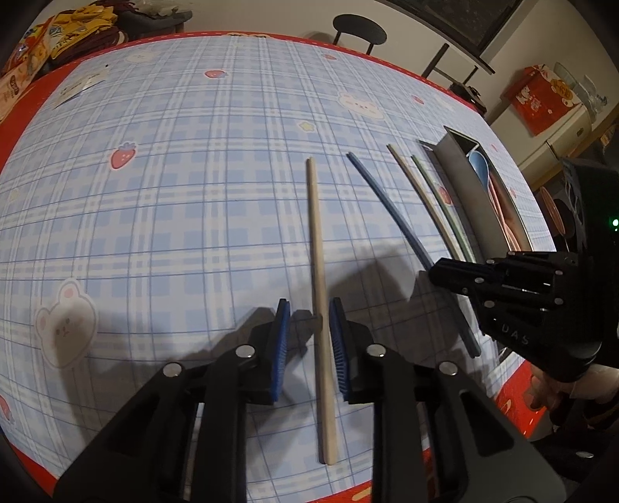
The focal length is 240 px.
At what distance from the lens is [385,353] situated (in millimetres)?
74

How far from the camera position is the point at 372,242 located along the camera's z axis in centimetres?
17.7

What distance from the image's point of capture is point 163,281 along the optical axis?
0.121m

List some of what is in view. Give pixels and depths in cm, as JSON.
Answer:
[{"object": "beige chopstick", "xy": [317, 248], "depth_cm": 15.8}, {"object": "blue chopstick", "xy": [391, 209], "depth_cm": 19.7}]

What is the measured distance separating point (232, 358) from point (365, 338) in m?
0.051

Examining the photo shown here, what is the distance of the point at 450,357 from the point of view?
15.7 cm

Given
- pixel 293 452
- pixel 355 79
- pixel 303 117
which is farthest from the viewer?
pixel 355 79

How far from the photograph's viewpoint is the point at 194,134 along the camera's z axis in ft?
0.558

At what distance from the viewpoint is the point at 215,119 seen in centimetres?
18.3

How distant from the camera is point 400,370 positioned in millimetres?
65

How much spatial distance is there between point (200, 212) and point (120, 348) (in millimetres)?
102

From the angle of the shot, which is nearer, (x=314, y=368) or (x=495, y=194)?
(x=314, y=368)

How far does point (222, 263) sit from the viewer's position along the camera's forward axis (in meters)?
0.138

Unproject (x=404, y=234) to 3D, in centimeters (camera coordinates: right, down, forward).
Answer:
(8.1, -1.2, 19.1)

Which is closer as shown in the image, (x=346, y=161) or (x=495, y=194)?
(x=346, y=161)

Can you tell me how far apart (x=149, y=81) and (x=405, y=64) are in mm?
1437

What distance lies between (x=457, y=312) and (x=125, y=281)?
0.831ft

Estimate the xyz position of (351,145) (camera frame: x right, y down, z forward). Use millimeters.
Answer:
(41, -102, 219)
